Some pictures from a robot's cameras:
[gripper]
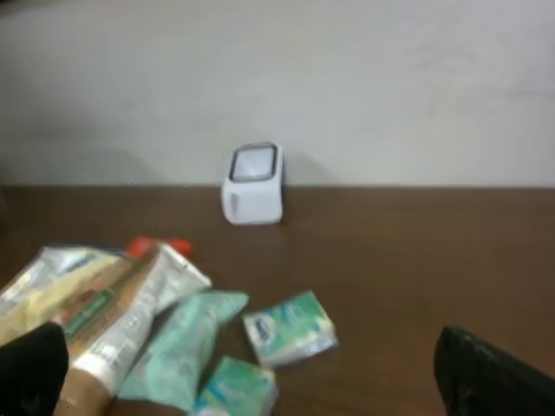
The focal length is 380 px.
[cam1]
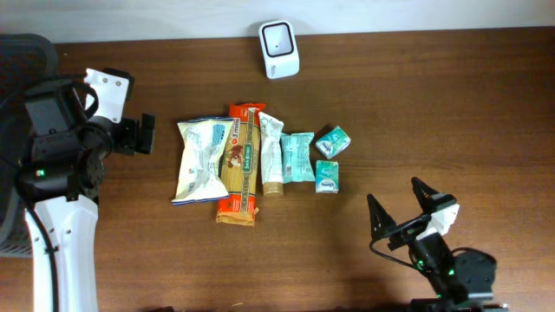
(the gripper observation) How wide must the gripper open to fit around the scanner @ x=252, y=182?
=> 9.1 cm.
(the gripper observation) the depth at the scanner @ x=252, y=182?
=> 56.1 cm.
